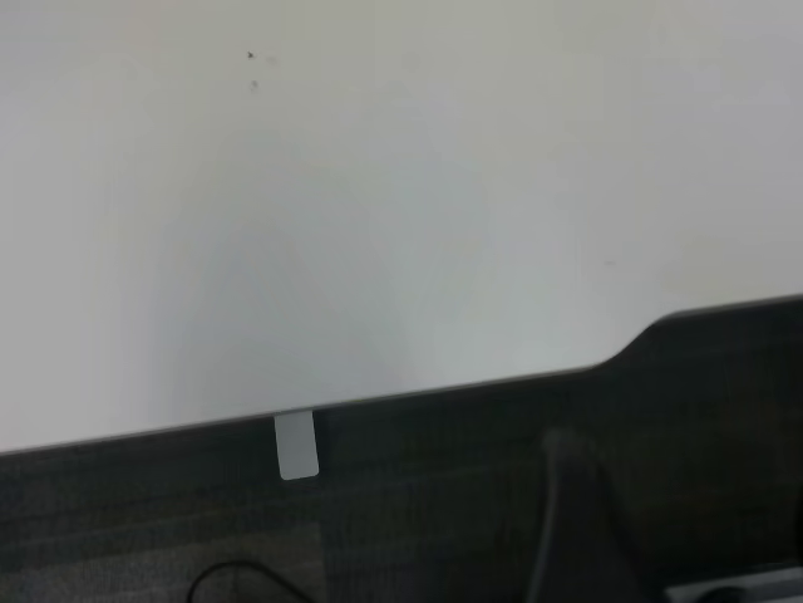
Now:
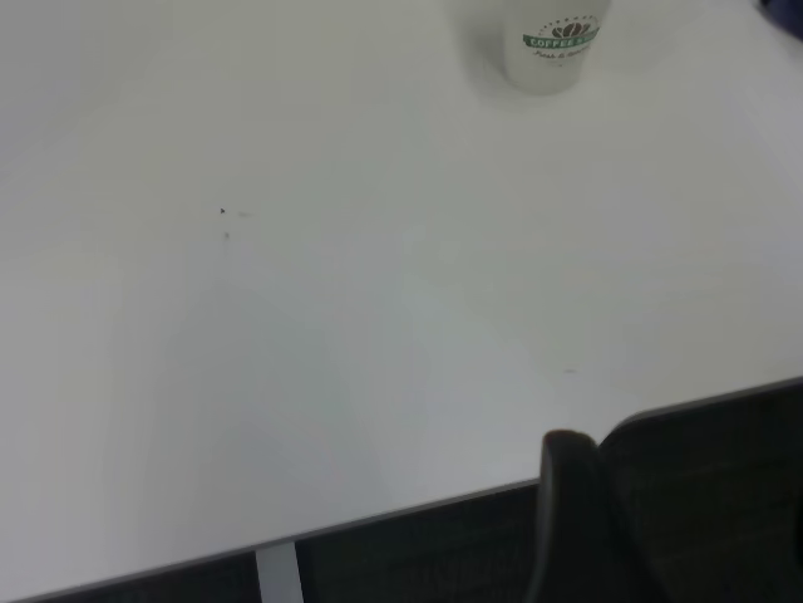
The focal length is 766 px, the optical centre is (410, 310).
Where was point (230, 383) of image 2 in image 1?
[251, 248]
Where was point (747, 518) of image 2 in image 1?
[751, 394]
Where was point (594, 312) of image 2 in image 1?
[641, 199]
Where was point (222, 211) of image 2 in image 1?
[247, 55]
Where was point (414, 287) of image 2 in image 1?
[451, 157]
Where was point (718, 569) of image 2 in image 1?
[715, 440]
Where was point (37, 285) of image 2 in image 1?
[48, 124]
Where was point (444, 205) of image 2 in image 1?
[491, 66]
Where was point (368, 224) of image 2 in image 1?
[405, 82]
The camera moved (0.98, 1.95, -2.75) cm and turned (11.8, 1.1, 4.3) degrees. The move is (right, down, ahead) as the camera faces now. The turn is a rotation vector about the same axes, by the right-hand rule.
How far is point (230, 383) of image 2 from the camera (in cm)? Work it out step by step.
In image 1: (251, 248)
Lens distortion: small
Corrected for the turn = (251, 248) rotated by (-11.8, -1.1, -4.3) degrees = (236, 419)
Disparity in y = 419 − 383 = 36 px
Pixels from centre = 419 − 310 = 109 px
Depth = (focal length × move down − pixels from centre × move ahead) / disparity = (766 × 1.95 − 109 × (-2.75)) / 36 = (1493.7 − (-299.75)) / 36 = 1793.45 / 36 = 49.8 cm
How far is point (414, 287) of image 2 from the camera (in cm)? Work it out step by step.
In image 1: (451, 157)
Lens distortion: small
Corrected for the turn = (451, 157) rotated by (-11.8, -1.1, -4.3) degrees = (430, 315)
Disparity in y = 315 − 287 = 28 px
Pixels from centre = 315 − 310 = 5 px
Depth = (focal length × move down − pixels from centre × move ahead) / disparity = (766 × 1.95 − 5 × (-2.75)) / 28 = (1493.7 − (-13.75)) / 28 = 1507.45 / 28 = 53.8 cm
